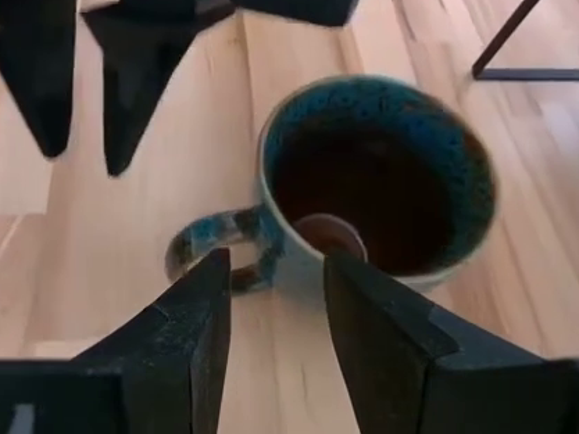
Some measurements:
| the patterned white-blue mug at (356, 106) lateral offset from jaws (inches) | right: 1.7 |
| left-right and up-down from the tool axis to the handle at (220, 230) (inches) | left: 0.7 / down: 0.9 |
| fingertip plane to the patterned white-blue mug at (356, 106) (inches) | 4.7 |
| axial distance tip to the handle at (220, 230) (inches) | 2.6 |
